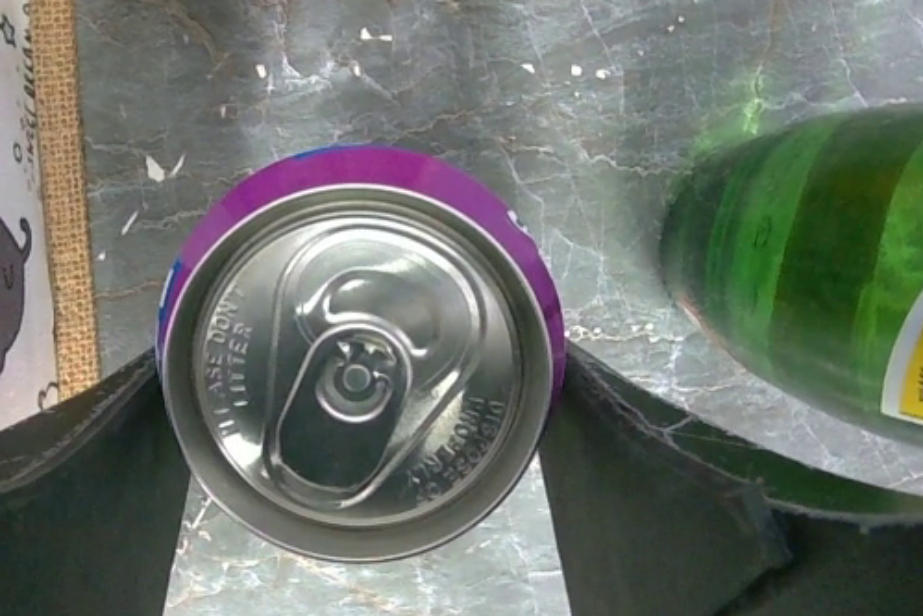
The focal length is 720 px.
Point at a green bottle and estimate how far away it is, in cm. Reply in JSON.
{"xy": [814, 235], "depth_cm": 13.1}
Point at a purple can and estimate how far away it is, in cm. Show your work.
Pixel: (359, 337)
Endpoints: (322, 151), (403, 556)
Apparent size = √((403 - 322)² + (556 - 151)²) = 413 px
Actual size ≈ 6.3 cm
Distance = focal length × actual size / apparent size = 720 × 6.3 / 413 = 11.0 cm
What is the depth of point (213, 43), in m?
0.205
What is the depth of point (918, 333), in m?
0.108
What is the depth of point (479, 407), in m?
0.109
